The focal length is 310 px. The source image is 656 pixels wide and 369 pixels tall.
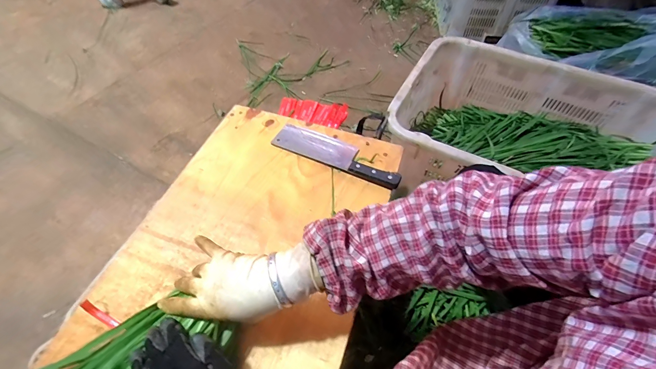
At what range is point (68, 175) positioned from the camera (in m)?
1.104

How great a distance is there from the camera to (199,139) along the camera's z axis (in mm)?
1190

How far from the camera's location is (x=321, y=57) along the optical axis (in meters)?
1.454

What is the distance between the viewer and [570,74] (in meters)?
0.821

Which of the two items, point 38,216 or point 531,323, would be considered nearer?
point 531,323

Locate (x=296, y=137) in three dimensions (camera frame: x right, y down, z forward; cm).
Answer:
(-6.7, -10.0, 66.1)

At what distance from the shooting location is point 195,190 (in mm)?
588

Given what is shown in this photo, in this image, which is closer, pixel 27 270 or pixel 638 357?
pixel 638 357

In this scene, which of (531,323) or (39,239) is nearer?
(531,323)

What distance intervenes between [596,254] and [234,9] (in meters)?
1.945

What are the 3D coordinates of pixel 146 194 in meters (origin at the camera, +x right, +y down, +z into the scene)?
(-0.613, 0.035, 1.058)

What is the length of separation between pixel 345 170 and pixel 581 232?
411 mm

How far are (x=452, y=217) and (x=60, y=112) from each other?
5.290ft

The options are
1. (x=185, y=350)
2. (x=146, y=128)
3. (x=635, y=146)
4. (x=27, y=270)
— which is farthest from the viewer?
(x=146, y=128)

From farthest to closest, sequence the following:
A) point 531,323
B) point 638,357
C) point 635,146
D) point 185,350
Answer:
point 635,146
point 531,323
point 185,350
point 638,357

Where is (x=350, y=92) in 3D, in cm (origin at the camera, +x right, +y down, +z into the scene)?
(9.5, -39.1, 132.7)

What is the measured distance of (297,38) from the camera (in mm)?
1512

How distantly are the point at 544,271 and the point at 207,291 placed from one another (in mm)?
354

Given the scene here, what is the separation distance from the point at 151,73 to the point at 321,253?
4.898ft

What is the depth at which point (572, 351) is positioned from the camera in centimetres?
24.6

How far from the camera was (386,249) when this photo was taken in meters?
0.335

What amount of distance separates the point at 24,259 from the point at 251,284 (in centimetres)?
101.8

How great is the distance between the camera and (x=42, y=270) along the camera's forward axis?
36.56 inches
